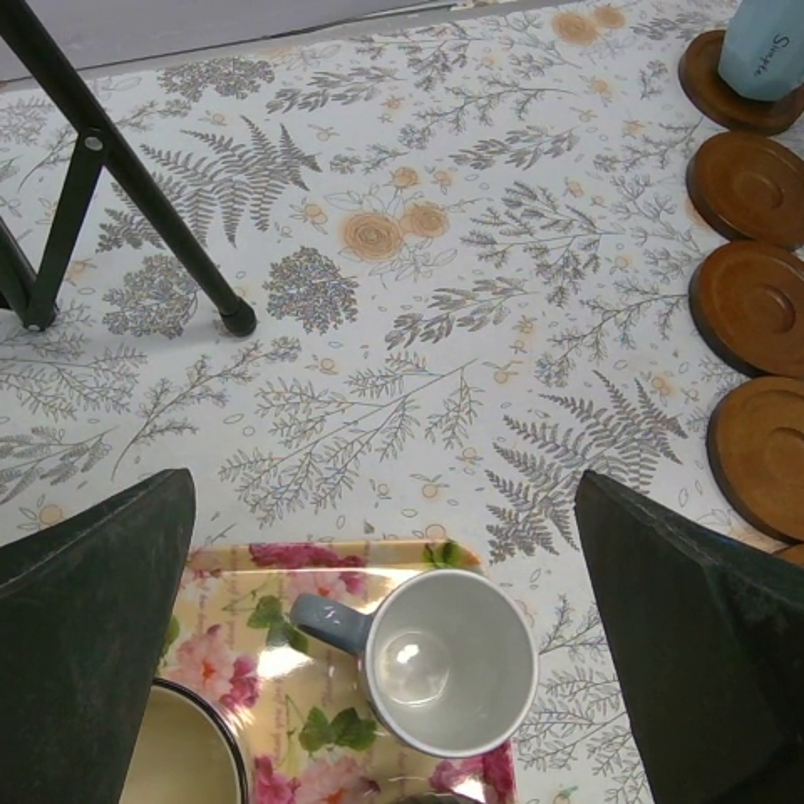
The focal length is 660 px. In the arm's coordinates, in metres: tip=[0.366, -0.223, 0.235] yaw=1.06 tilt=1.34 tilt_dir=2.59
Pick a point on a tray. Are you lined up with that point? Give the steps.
Tray: pixel (292, 702)
Spot straight below the gripper: (330, 596)
Gap right in the image ≈ -0.011 m
Gap up in the image ≈ -0.039 m
Image right, in the arm's axes = (cos(yaw), sin(yaw)) = (cos(1.06), sin(1.06)) = (0.489, 0.872)
Image up, in the arm's axes = (-sin(yaw), cos(yaw)) = (-0.872, 0.489)
Move = gap right × image right + gap up × image up = -0.011 × (0.489, 0.872) + (-0.039) × (-0.872, 0.489) = (0.029, -0.029) m
Goal = tip + move = (0.366, -0.223) + (0.029, -0.029) = (0.395, -0.252) m
Distance to move = √(0.029² + (-0.029)²) = 0.041 m
Lined up (within 0.02 m)? 0.041 ≥ 0.02, so no
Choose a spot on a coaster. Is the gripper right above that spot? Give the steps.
Coaster: pixel (764, 310)
Spot straight below the gripper: (330, 596)
Gap right in the image ≈ 0.297 m
Gap up in the image ≈ 0.211 m
Image right, in the arm's axes = (cos(yaw), sin(yaw)) = (cos(1.06), sin(1.06)) = (0.489, 0.872)
Image up, in the arm's axes = (-sin(yaw), cos(yaw)) = (-0.872, 0.489)
Move = gap right × image right + gap up × image up = 0.297 × (0.489, 0.872) + 0.211 × (-0.872, 0.489) = (-0.039, 0.362) m
Goal = tip + move = (0.366, -0.223) + (-0.039, 0.362) = (0.327, 0.139) m
Distance to move = √((-0.039)² + 0.362²) = 0.364 m
Lined up (within 0.02 m)? 0.364 ≥ 0.02, so no
